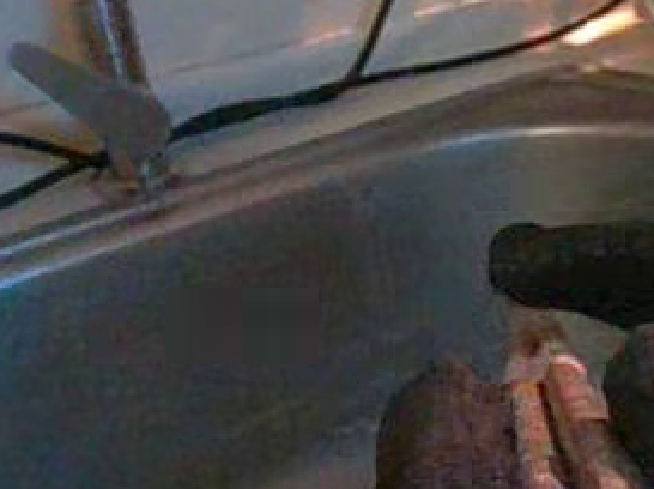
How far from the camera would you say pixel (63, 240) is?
451 millimeters
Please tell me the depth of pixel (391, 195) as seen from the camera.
508 millimeters
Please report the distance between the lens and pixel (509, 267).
236 millimeters
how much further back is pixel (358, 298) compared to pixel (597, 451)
428 millimeters
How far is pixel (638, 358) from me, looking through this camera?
88 millimeters
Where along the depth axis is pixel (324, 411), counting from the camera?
521 millimeters
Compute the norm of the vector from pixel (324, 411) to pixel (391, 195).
121 millimeters
